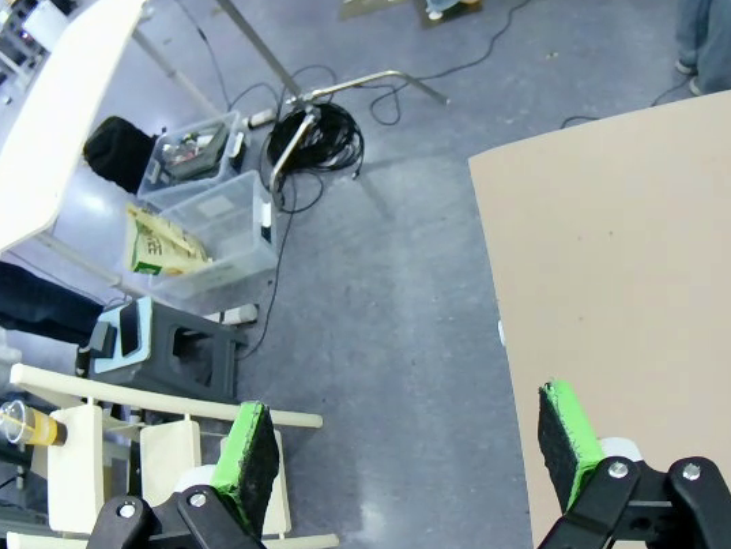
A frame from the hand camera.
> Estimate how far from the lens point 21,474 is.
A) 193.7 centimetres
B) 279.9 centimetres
A)
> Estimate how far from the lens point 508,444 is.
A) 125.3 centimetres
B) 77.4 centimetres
A)
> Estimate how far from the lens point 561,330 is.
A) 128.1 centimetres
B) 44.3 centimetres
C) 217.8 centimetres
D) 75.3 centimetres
B)
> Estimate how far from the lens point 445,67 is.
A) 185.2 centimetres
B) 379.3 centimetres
A)
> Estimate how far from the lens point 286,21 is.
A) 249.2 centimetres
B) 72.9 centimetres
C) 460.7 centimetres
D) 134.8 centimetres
A)
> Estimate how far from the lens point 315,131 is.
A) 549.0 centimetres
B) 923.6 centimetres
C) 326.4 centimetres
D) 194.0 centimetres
D)
